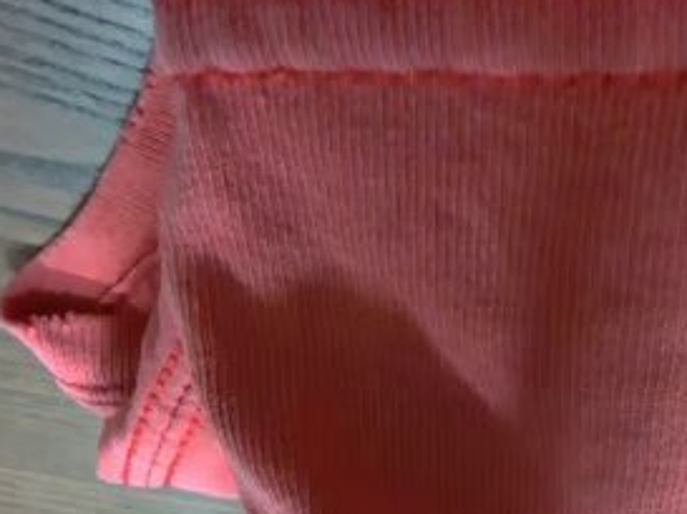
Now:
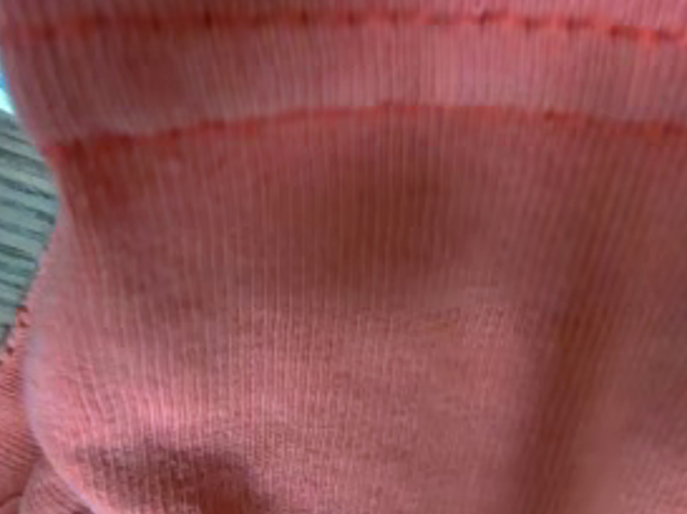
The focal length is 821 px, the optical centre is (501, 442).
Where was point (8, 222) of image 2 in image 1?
out of view
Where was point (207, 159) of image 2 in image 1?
moved
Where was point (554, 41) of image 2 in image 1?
moved
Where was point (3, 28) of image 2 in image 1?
out of view
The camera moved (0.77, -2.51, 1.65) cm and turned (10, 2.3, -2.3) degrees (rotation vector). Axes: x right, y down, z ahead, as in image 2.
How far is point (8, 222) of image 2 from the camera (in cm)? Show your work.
In image 1: out of view, so can't triangulate
Depth ~ 8.0 cm
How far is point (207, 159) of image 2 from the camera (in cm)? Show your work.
In image 1: it moved, so can't triangulate
Depth ~ 6.9 cm
